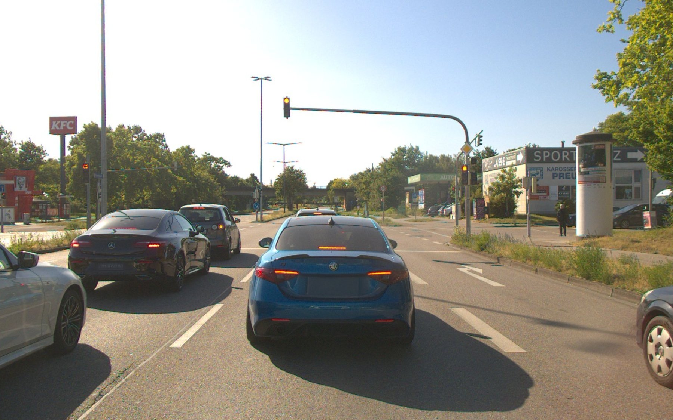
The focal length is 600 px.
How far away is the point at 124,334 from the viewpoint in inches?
285

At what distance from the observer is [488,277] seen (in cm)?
1411

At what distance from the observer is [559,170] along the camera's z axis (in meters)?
57.2

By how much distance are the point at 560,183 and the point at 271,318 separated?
183 feet

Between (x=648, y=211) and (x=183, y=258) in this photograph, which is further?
(x=648, y=211)

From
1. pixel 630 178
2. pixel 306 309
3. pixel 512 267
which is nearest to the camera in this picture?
pixel 306 309

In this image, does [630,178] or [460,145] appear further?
[630,178]

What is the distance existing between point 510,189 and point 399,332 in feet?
167

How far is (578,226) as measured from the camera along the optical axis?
24.6 m

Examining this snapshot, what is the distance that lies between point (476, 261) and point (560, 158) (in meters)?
42.2

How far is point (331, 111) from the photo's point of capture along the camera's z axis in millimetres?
26171

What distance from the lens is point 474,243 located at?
23.3 meters

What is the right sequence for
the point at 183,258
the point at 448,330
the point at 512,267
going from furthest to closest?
the point at 512,267
the point at 183,258
the point at 448,330

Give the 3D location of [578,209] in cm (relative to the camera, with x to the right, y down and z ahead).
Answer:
(983, -3, 2459)

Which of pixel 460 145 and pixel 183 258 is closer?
pixel 183 258

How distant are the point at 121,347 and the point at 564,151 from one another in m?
56.1

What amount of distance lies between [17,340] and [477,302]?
23.6ft

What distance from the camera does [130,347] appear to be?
660cm

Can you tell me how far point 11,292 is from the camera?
197 inches

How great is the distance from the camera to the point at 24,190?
76.3m

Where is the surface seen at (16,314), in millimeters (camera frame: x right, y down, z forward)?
(-2696, 843, 5080)

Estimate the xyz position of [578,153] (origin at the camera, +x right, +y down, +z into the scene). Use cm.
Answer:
(984, -219, 2459)

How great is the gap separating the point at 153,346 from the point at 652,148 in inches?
637
